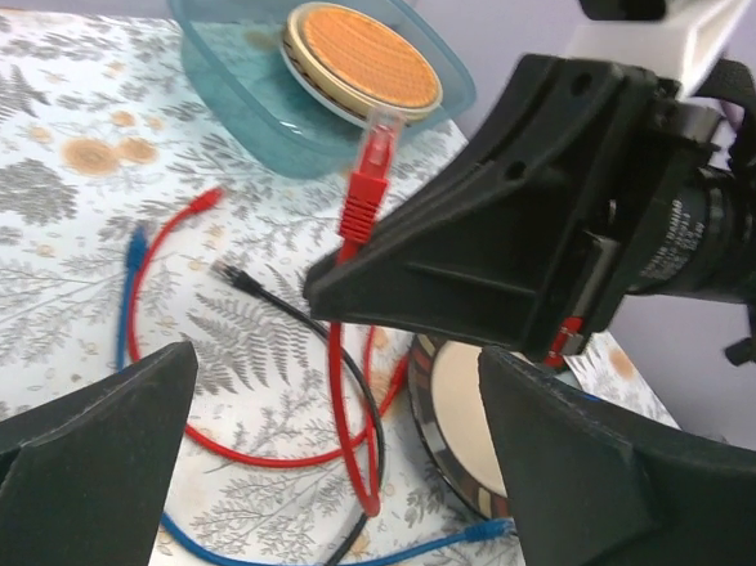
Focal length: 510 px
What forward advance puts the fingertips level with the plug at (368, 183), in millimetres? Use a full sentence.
The forward distance from the fingertips along the gripper's axis to the plug at (368, 183) is 49 millimetres.
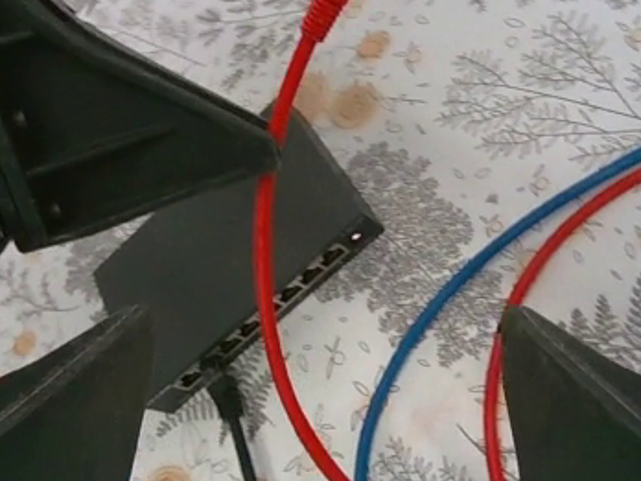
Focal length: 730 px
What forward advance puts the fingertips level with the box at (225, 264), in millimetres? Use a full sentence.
The forward distance from the fingertips along the gripper's axis to the box at (225, 264) is 152 millimetres.
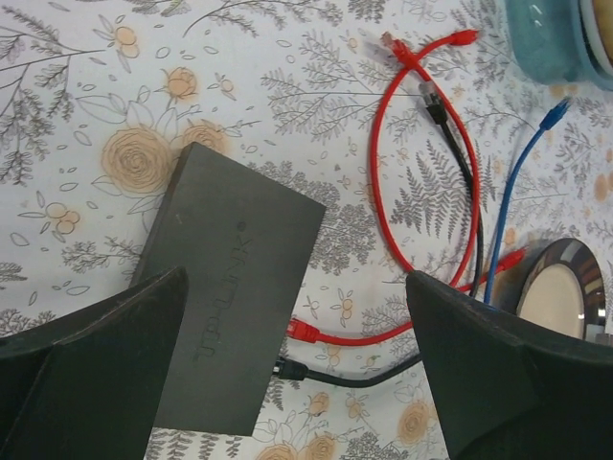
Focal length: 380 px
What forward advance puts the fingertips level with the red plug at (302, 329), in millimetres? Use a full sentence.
The forward distance from the fingertips along the gripper's axis to the red plug at (302, 329) is 35 millimetres.
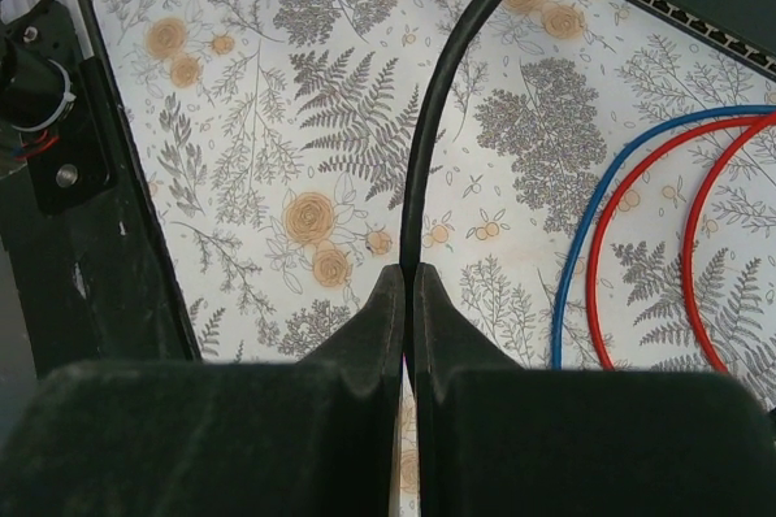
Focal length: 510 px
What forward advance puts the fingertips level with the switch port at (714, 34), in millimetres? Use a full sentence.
The forward distance from the fingertips along the gripper's axis to the switch port at (714, 34) is 232 millimetres.
